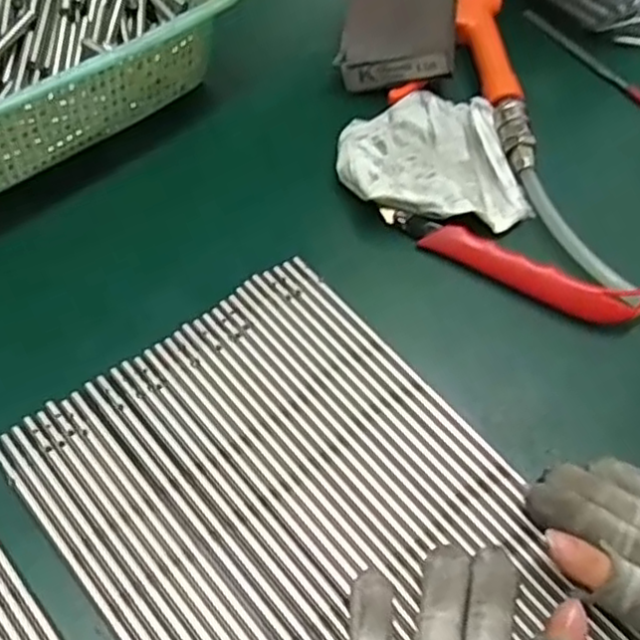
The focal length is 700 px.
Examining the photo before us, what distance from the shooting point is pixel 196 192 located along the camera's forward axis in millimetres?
424

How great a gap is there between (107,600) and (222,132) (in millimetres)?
290

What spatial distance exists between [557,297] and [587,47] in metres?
0.226

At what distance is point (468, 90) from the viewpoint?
476mm

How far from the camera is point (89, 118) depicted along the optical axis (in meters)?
0.399

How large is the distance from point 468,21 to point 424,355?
248mm

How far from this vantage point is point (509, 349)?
375 mm

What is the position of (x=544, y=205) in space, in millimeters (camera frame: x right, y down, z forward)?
(129, -65, 404)

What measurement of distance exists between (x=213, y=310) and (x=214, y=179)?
0.330 feet

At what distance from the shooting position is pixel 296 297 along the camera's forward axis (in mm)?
377

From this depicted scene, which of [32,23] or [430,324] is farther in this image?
[32,23]

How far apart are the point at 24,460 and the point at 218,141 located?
0.757ft

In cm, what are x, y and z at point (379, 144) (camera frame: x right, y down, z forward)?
(3.5, -10.3, 41.8)

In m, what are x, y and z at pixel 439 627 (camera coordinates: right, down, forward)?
(0.048, 0.124, 0.273)

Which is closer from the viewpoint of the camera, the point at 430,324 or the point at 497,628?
the point at 497,628

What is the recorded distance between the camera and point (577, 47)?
1.620 feet

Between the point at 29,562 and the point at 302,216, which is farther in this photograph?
the point at 302,216

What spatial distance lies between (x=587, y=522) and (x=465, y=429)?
7.0 cm

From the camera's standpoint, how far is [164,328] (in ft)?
1.189

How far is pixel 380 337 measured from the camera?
14.29 inches

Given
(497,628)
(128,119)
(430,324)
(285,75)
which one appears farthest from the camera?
(285,75)

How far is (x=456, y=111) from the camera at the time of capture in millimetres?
442

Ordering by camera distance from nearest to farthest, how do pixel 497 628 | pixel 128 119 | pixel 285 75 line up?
pixel 497 628
pixel 128 119
pixel 285 75
